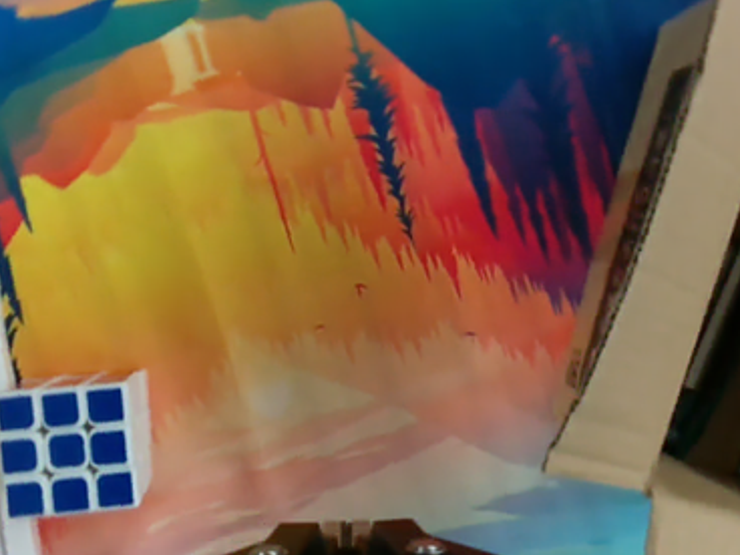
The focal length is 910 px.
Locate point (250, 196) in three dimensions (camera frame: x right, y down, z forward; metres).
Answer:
(-0.058, -0.040, 0.444)

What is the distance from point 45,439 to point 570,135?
0.941 ft

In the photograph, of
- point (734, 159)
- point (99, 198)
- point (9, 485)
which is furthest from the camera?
point (99, 198)

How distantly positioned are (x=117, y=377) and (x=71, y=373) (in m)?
0.03

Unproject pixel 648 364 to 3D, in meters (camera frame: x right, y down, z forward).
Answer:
(0.094, 0.029, 0.307)

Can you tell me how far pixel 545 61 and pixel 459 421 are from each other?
18.5 cm

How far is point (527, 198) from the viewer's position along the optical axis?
1.506 feet

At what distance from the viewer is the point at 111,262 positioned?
437 mm

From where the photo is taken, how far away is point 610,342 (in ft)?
0.96

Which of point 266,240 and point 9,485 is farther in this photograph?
point 266,240

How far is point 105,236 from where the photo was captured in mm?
437

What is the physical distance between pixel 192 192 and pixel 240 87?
0.183 feet

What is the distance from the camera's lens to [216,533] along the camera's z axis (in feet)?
1.46

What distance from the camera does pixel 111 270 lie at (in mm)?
437

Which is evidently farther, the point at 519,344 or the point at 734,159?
the point at 519,344

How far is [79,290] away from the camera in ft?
1.43

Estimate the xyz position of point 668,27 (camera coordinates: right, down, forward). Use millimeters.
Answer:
(147, -123, 456)

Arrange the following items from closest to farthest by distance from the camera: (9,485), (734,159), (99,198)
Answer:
(734,159) < (9,485) < (99,198)

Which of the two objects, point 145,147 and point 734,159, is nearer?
point 734,159

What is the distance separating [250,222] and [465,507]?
180 mm

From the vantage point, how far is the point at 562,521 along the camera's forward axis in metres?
0.47

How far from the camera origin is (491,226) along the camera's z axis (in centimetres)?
45.8

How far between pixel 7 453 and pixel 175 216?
133 millimetres
